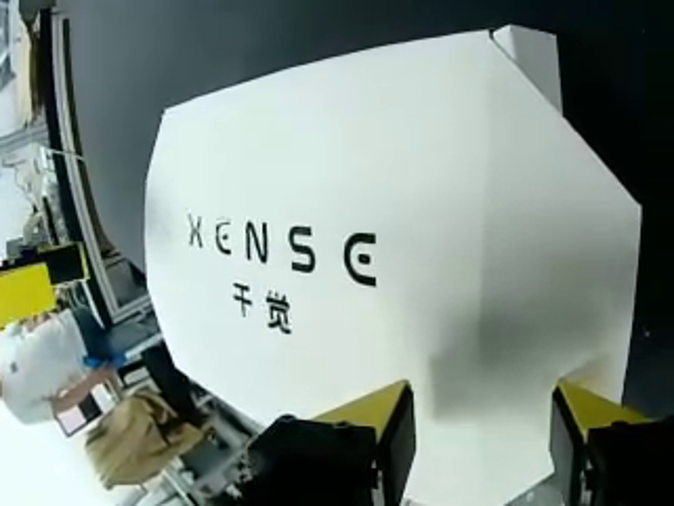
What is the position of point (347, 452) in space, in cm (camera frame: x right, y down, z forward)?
(0.0, 3.9, 8.2)

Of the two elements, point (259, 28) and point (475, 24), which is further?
point (259, 28)

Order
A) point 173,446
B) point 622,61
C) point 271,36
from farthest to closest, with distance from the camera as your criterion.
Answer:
1. point 173,446
2. point 271,36
3. point 622,61

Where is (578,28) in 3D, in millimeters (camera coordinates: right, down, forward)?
(68, -68, 105)

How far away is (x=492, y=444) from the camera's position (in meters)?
0.12

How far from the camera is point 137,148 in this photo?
38.9cm

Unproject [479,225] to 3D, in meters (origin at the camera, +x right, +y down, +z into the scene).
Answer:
(0.035, -0.007, 0.106)

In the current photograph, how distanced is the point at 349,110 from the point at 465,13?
54 millimetres

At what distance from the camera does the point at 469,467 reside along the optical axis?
0.415 feet

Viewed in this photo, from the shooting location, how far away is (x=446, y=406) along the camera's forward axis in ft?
0.41

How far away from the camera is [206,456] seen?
9.358 ft

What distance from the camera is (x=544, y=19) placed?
0.366 ft

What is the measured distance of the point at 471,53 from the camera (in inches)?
3.79

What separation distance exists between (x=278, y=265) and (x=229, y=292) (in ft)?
0.14

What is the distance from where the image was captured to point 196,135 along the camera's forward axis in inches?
8.01

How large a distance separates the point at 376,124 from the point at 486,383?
3.12 inches

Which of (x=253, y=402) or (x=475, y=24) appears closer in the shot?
(x=475, y=24)

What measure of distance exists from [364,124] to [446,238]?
4.1cm

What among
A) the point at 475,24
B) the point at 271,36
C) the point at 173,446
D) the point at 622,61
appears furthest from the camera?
the point at 173,446

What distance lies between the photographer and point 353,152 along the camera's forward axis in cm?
12.9

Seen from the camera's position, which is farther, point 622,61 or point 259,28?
point 259,28

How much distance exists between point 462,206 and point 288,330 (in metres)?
0.09
